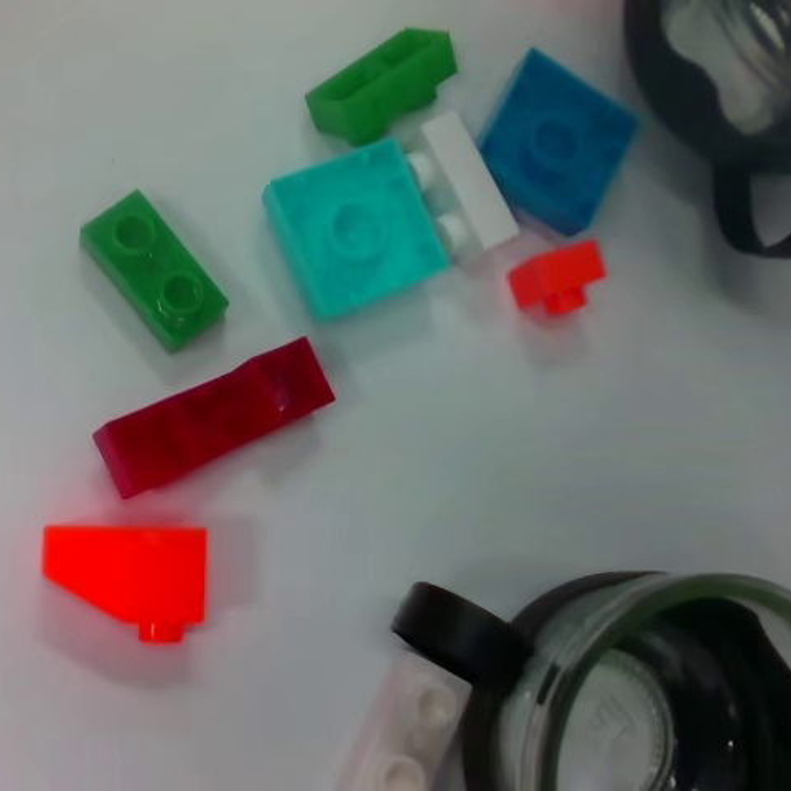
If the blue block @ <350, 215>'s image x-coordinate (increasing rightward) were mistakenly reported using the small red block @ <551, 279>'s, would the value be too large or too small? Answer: too large
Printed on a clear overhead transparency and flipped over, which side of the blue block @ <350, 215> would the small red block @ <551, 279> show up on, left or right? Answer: left
